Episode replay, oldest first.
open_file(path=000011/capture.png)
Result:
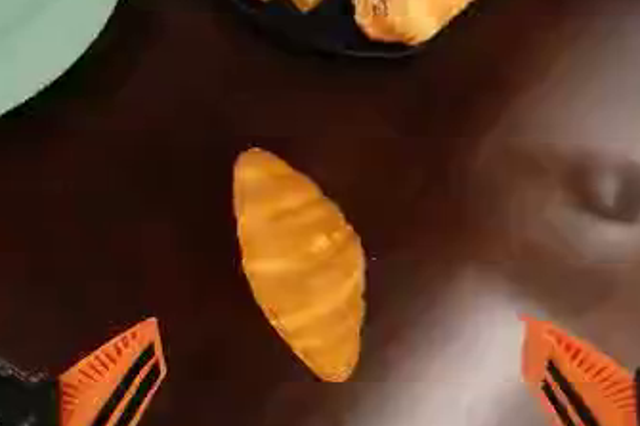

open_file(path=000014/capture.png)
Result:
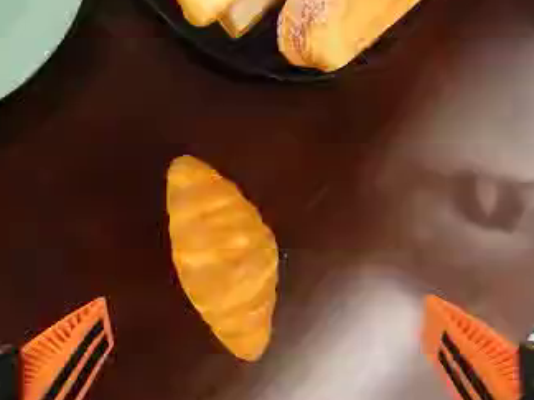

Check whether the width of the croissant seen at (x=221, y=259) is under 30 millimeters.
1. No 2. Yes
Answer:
1.
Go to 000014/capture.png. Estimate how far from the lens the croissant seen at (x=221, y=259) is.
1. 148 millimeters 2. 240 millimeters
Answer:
2.
